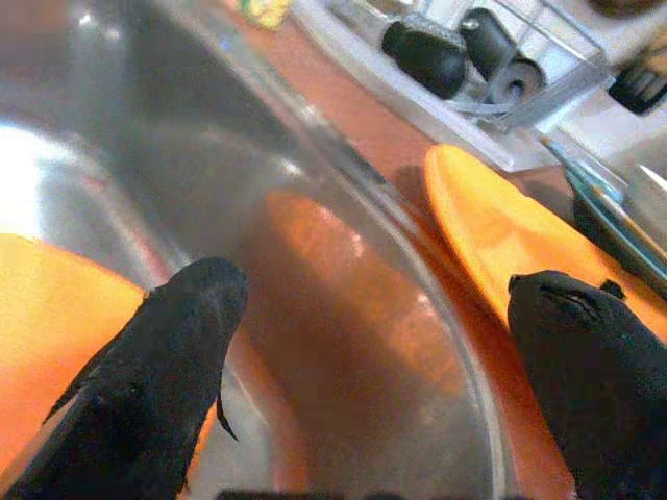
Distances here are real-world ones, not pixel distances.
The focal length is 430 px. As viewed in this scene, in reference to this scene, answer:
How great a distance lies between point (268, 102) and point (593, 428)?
21.3cm

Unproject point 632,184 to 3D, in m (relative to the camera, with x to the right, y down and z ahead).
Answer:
(0.241, -0.056, 0.342)

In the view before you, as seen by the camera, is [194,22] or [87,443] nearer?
[87,443]

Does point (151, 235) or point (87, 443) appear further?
point (151, 235)

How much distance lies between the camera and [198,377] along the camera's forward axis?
0.249ft

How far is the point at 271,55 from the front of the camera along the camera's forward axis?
294 mm

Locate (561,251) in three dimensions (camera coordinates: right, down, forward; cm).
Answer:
(13.6, -0.1, 25.5)

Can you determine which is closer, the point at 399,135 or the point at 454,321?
the point at 454,321

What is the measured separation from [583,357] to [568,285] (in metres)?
0.02

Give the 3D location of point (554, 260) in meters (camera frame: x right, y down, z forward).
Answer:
(0.131, 0.005, 0.252)

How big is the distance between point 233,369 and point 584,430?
23.0 centimetres

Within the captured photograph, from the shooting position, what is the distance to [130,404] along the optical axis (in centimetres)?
5.7

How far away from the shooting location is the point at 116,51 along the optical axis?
0.26 m

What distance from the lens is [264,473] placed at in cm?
23.8

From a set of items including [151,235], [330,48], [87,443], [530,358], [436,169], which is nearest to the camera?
[87,443]

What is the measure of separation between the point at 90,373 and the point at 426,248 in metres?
0.16

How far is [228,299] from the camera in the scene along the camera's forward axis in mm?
90

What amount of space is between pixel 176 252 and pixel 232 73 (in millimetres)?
128

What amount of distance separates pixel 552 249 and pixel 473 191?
6.3cm

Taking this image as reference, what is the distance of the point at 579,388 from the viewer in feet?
0.24

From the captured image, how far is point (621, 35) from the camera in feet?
2.06

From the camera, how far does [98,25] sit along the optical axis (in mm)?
252

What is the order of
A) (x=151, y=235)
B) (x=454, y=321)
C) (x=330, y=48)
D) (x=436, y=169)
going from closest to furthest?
(x=454, y=321) → (x=436, y=169) → (x=151, y=235) → (x=330, y=48)
